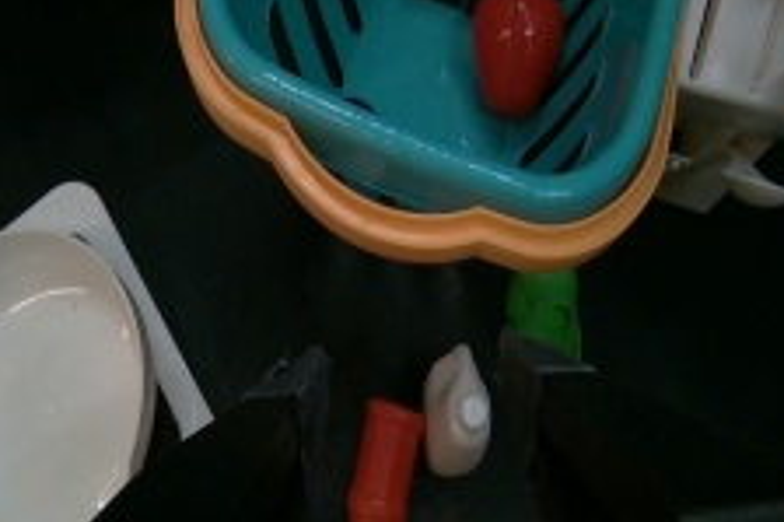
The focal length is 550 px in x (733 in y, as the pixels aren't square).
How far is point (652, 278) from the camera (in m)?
0.304
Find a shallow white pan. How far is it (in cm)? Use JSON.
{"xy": [40, 397], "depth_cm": 25.7}
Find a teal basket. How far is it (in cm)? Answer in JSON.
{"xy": [425, 68], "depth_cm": 33.2}
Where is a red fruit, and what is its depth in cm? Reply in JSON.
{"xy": [519, 47], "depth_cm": 29.2}
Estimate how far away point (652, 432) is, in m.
0.091
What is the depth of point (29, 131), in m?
0.323
